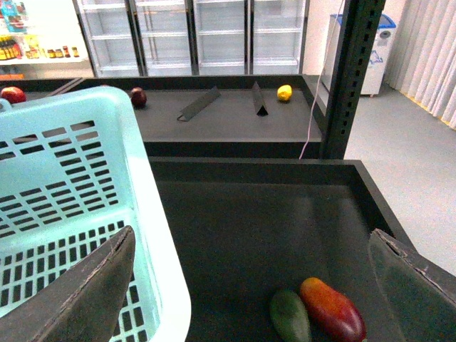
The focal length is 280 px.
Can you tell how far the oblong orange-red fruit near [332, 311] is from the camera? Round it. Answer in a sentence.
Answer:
The oblong orange-red fruit near [332, 311] appears at a camera distance of 45 cm.
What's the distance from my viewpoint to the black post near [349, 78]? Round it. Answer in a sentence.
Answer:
The distance between the lens and the black post near [349, 78] is 68 cm.
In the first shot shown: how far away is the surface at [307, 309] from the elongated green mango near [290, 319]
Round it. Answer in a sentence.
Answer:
The estimated distance from the surface at [307, 309] to the elongated green mango near [290, 319] is 5 cm.
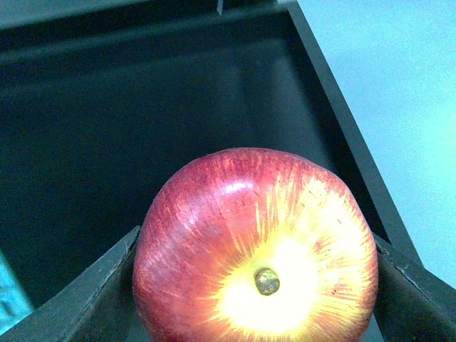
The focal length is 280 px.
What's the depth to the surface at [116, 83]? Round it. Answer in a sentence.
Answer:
The z-distance from the camera to the surface at [116, 83] is 61 cm.
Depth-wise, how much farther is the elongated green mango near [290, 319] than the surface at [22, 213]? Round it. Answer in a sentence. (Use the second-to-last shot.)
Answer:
Behind the surface at [22, 213], at a greater camera distance, sits the elongated green mango near [290, 319], by 8 cm.
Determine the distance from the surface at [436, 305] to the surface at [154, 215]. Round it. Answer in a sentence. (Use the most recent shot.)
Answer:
The segment joining the surface at [436, 305] and the surface at [154, 215] has a length of 7 cm.
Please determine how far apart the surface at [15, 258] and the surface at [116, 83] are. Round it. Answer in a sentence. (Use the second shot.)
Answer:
distance from the surface at [15, 258] to the surface at [116, 83] is roughly 38 cm
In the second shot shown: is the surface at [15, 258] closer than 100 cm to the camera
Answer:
yes
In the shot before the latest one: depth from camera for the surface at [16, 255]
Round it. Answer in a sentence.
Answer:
From where the picture was taken, the surface at [16, 255] is about 38 cm away.
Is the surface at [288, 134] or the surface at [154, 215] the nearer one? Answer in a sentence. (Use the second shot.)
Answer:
Of the surface at [154, 215] and the surface at [288, 134], the one nearer the lens is the surface at [154, 215].
